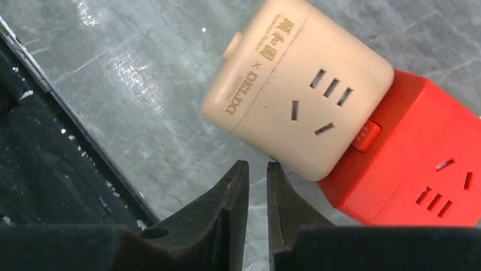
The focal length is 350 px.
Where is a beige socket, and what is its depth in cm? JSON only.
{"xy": [303, 81], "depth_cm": 12.8}
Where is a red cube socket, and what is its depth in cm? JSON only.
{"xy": [427, 166], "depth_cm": 13.2}
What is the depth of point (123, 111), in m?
0.19
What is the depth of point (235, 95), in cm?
12.7
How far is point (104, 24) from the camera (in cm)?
17.7
